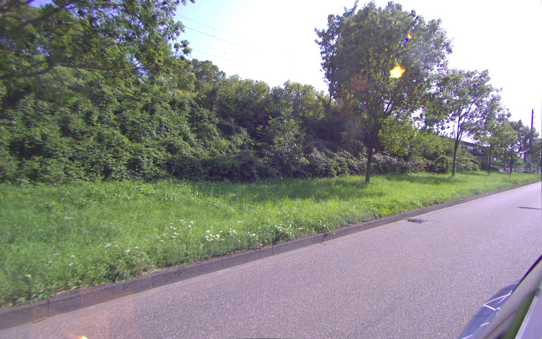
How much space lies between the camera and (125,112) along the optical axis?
1261cm

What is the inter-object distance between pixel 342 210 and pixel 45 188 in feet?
26.1

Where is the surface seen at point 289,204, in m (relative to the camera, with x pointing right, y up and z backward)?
(0.59, -0.99, -7.60)

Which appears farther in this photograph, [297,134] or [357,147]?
[357,147]

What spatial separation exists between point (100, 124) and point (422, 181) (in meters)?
18.1

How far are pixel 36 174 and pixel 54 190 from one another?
4.99 ft

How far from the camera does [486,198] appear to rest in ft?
42.4

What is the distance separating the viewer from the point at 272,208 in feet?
23.1

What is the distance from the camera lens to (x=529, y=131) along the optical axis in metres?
42.0

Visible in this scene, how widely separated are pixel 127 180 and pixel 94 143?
7.96ft

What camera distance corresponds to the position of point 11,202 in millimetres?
6168

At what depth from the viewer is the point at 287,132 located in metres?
16.7

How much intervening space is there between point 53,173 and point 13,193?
1.62 metres

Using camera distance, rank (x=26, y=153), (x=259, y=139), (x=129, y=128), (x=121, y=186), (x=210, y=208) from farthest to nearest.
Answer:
1. (x=259, y=139)
2. (x=129, y=128)
3. (x=26, y=153)
4. (x=121, y=186)
5. (x=210, y=208)

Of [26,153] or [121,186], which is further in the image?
[26,153]

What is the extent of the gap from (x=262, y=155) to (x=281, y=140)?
180 centimetres

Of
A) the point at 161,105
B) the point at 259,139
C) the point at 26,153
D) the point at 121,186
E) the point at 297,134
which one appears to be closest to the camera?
the point at 121,186

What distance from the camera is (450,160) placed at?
28.6 meters

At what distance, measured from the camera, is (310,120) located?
77.3 ft

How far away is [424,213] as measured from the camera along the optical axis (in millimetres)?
8909

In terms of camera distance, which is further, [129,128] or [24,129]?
[129,128]

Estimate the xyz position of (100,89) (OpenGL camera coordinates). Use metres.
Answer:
(-4.84, 2.14, -8.15)

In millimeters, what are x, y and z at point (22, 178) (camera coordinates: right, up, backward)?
(-6617, -329, -7579)
